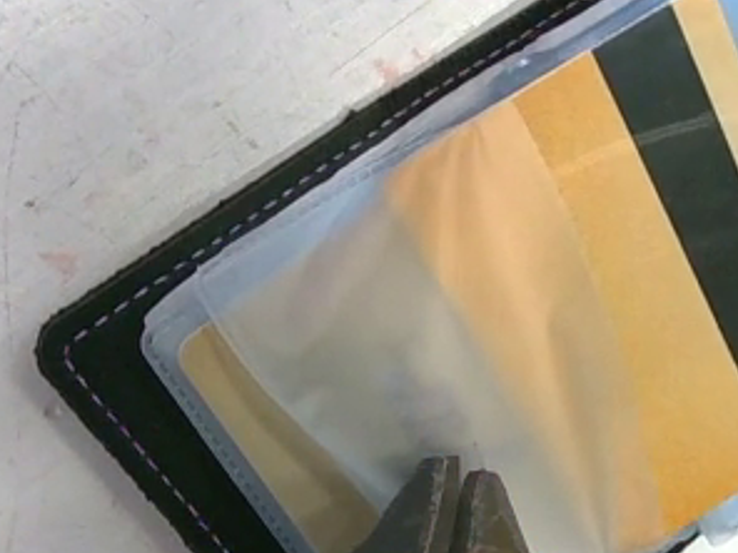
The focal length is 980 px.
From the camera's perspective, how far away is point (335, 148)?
14.4 cm

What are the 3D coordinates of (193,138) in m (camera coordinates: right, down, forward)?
(-0.023, -0.018, 0.136)

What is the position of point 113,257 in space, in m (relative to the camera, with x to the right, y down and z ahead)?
(-0.033, -0.002, 0.134)

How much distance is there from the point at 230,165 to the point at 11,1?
0.105 ft

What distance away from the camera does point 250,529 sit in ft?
0.467

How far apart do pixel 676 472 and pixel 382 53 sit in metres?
0.082

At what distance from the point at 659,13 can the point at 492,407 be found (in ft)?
0.210

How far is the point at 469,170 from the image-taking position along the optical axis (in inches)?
5.62

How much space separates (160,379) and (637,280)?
0.236 feet

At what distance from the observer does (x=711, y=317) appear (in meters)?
0.153

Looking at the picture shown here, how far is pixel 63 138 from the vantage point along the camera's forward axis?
5.09 inches

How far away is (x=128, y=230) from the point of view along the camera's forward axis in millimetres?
134

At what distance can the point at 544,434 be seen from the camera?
15.1cm

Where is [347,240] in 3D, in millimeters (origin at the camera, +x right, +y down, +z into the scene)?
(-3, -5, 141)

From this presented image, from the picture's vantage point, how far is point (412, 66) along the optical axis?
0.482 feet

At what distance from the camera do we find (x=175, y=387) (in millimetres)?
135
